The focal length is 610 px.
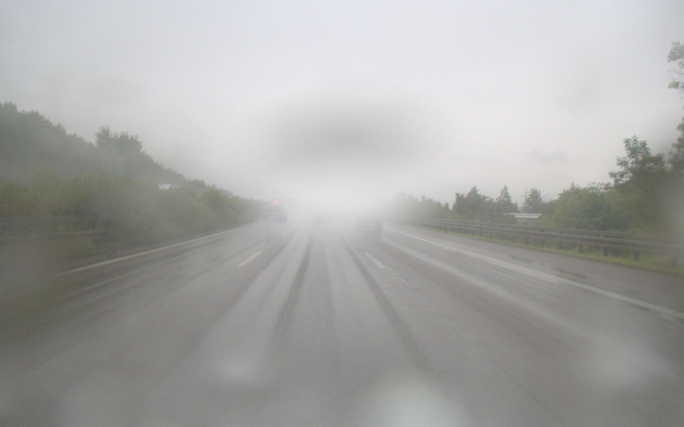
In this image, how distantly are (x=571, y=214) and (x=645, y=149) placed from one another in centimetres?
1474

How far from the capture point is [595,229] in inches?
1103

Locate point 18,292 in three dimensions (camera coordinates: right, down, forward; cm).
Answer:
(-611, 142, 1160)

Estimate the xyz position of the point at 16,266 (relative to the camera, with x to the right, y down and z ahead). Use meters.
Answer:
(-7.05, 1.10, 13.30)

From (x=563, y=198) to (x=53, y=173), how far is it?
867 inches

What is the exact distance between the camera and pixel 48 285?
1253 cm

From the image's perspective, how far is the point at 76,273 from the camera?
14341 millimetres

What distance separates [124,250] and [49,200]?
4109 millimetres

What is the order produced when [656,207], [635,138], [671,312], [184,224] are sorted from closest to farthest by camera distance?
[671,312] → [656,207] → [184,224] → [635,138]

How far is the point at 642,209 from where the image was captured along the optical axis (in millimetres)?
27886

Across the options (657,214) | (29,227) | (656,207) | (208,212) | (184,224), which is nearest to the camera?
(29,227)

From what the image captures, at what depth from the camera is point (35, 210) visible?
1558 cm

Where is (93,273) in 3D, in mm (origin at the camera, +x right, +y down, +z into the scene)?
(-6202, 1417, 15275)

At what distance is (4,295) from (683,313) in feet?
37.4

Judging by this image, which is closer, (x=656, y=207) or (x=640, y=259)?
(x=640, y=259)

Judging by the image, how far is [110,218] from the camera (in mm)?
20065

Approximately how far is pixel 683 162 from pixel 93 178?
38.4 metres

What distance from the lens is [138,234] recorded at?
21.9 metres

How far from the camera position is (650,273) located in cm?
1552

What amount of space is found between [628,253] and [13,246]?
1918cm

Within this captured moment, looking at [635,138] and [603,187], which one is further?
[635,138]

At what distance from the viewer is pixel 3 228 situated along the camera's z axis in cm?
1362

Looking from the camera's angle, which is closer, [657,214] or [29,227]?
[29,227]
